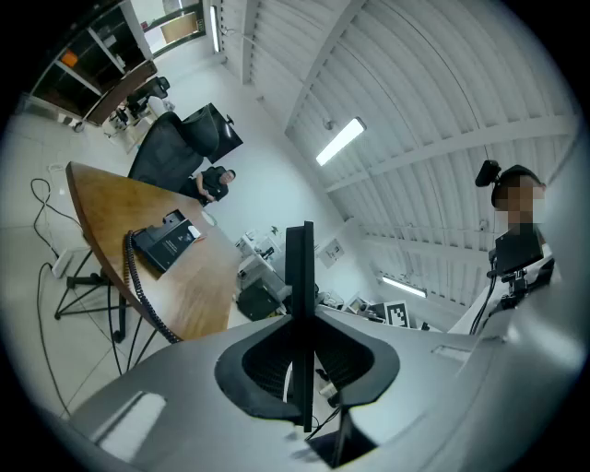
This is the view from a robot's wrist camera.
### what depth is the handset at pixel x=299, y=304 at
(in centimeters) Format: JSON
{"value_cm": 9.9}

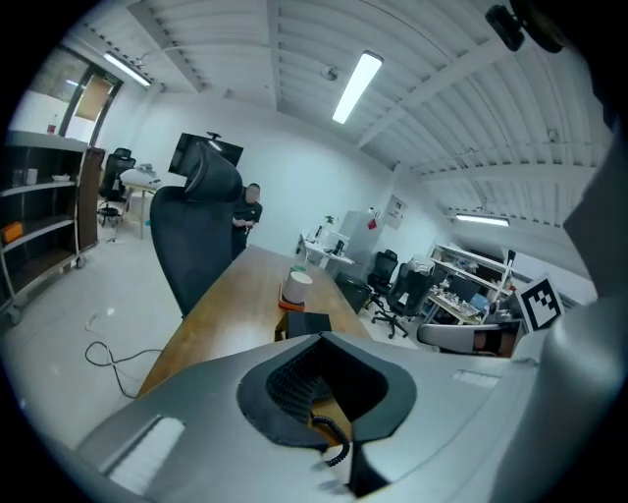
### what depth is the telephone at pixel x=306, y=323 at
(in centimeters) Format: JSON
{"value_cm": 31.9}

